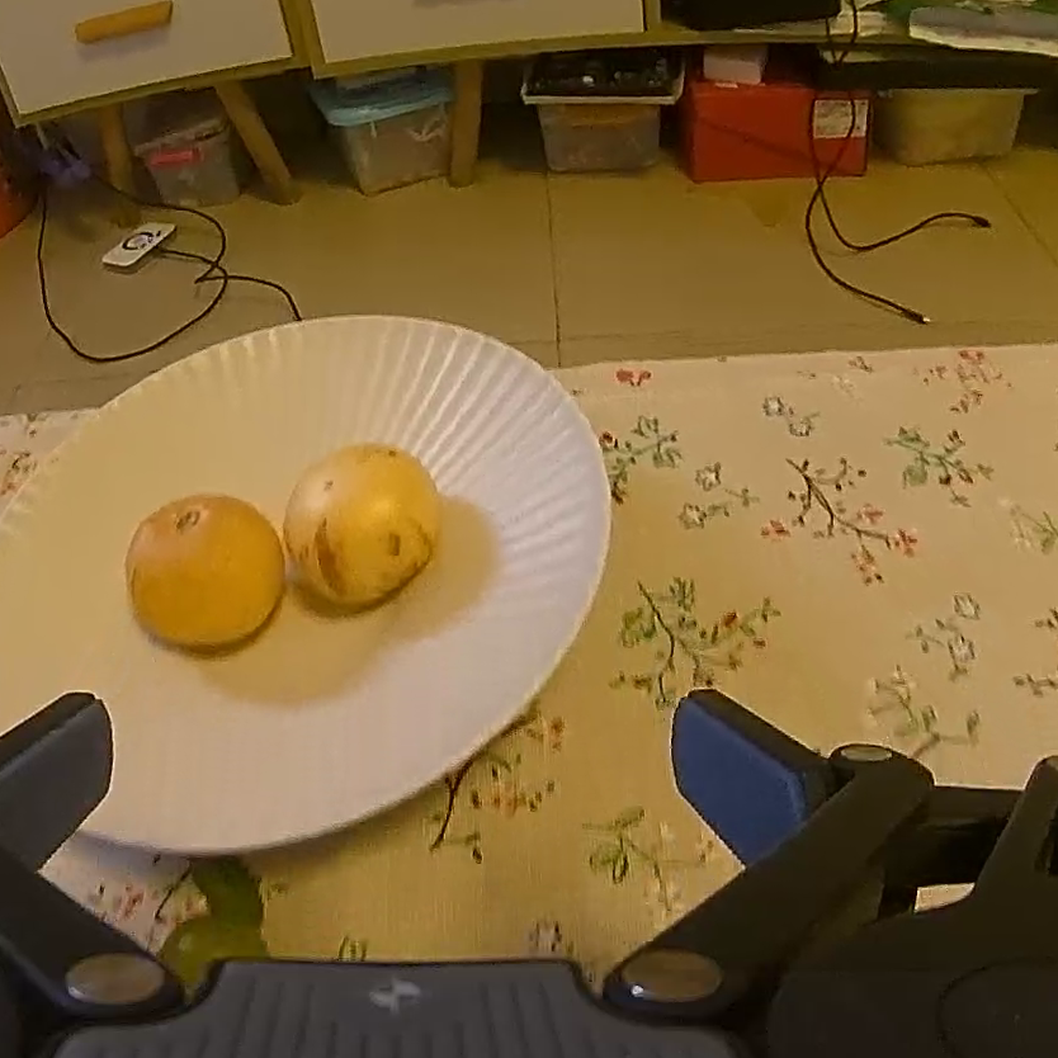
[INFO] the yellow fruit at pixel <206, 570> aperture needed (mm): 50
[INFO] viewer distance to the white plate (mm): 258
